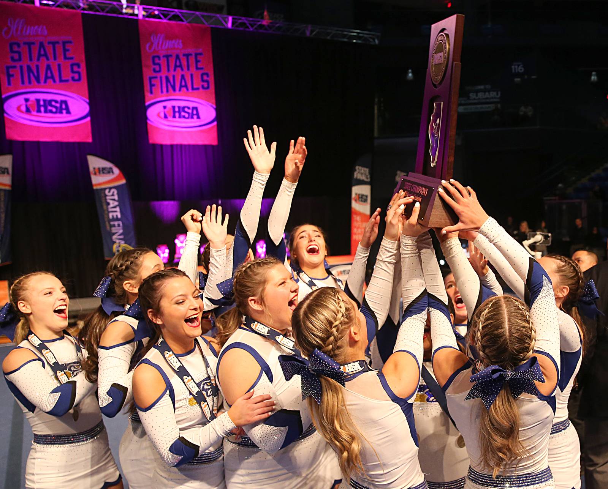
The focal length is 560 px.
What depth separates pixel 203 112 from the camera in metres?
9.66

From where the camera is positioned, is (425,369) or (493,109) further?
(493,109)

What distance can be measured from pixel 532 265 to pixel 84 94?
27.5ft

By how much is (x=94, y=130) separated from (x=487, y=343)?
8.92 metres

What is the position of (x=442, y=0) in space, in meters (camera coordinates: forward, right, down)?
(13.68, 3.38, -5.96)

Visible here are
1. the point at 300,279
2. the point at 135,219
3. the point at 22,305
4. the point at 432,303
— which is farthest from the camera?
the point at 135,219

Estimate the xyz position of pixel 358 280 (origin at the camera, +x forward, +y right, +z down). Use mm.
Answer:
(2416, 234, 157)

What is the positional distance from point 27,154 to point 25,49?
5.41 feet

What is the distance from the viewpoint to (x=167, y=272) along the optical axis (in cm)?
208

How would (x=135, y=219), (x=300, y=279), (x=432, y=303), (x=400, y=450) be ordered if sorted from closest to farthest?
(x=400, y=450), (x=432, y=303), (x=300, y=279), (x=135, y=219)

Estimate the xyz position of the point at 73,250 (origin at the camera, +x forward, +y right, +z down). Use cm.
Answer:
(971, -400, 11)

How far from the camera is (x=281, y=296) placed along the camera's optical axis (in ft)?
6.49

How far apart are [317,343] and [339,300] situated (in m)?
0.14

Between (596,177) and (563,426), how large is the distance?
10.7 metres

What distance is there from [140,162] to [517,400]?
907 cm

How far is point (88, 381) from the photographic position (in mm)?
2217

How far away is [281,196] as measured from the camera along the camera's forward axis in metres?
2.56

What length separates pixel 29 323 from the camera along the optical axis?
2393 millimetres

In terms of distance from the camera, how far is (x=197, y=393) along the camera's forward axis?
1.98 meters

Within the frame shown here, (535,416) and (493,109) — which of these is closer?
(535,416)

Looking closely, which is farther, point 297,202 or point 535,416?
point 297,202

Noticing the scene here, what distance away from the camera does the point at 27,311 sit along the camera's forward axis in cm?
236

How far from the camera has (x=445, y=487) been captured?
2271 millimetres
